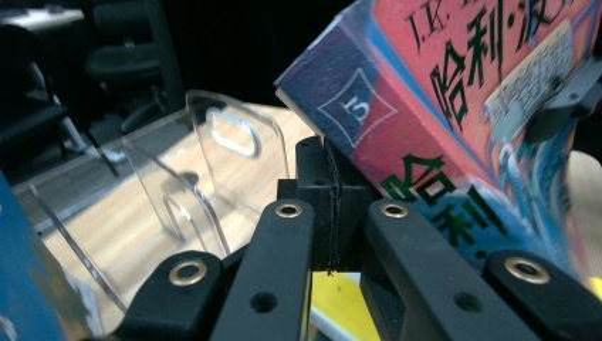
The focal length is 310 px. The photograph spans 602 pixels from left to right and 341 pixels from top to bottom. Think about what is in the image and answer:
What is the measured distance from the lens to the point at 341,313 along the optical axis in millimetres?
215

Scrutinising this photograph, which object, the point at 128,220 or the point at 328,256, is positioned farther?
the point at 128,220

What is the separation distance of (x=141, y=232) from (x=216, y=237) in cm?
17.2

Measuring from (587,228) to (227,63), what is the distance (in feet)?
4.520

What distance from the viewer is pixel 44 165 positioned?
1.700m

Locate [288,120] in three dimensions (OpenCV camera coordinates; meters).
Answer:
(-0.022, -0.093, 0.563)

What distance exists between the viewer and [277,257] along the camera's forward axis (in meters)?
0.060

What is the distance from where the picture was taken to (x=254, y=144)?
0.290 m

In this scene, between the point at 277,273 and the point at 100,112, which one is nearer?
the point at 277,273

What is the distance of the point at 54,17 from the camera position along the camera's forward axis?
1326 mm

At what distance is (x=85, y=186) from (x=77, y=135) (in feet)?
6.041

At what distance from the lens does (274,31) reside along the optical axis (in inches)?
47.52

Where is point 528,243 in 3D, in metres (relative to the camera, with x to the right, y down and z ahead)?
(0.070, 0.022, 0.094)

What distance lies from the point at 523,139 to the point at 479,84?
0.146ft

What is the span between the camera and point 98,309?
29.0 centimetres

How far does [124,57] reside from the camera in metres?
1.695

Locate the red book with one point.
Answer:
(455, 121)

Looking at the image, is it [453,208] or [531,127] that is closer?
[453,208]
